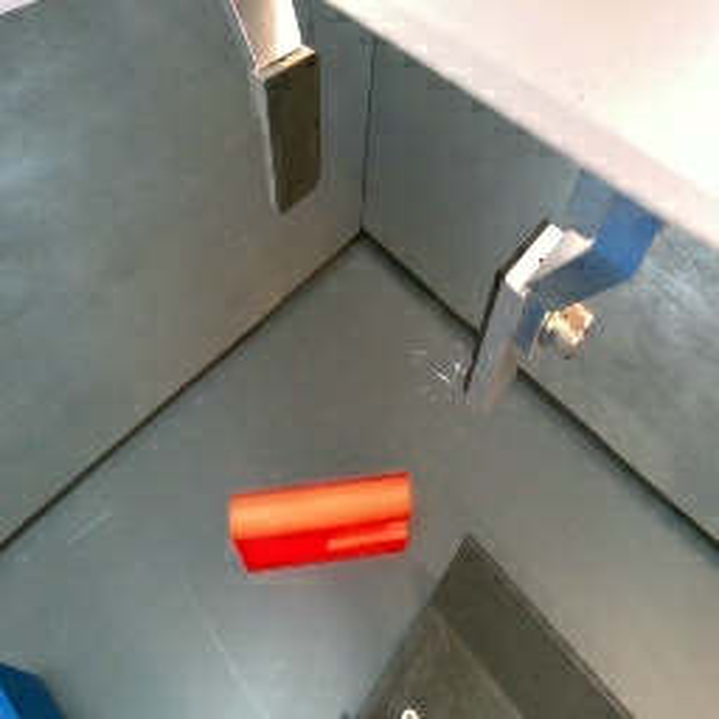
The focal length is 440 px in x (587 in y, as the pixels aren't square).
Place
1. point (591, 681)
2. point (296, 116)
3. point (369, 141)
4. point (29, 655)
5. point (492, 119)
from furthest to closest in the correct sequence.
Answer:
point (369, 141) → point (492, 119) → point (29, 655) → point (591, 681) → point (296, 116)

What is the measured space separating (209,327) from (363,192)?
0.559 ft

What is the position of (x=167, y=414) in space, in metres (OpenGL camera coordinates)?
(-0.138, -0.029, -0.329)

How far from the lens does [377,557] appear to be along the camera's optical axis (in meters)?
0.281

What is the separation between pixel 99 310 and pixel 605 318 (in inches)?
13.85

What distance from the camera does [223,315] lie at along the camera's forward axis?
1.131 ft

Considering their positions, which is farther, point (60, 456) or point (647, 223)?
point (60, 456)

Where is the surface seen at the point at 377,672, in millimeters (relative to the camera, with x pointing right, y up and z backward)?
(15, -133, -250)

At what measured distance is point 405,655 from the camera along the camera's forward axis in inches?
9.78

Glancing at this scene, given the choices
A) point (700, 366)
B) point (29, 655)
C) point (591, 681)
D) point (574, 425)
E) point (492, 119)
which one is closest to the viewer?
point (591, 681)

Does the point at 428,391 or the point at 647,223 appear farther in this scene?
the point at 428,391

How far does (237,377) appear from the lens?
0.344 metres

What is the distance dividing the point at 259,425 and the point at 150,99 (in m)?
0.191

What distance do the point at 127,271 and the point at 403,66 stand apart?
0.264m

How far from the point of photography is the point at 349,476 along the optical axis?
306 millimetres

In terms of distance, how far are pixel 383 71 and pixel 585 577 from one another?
1.133 ft

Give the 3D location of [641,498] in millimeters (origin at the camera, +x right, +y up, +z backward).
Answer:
(199, -70, -298)

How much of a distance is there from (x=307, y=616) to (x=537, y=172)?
0.940ft

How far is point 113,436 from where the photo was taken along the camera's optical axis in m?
0.309

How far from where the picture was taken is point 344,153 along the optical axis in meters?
0.393

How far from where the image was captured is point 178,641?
25.8 cm

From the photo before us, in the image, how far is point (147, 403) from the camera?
319 mm

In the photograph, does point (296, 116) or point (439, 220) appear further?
point (439, 220)
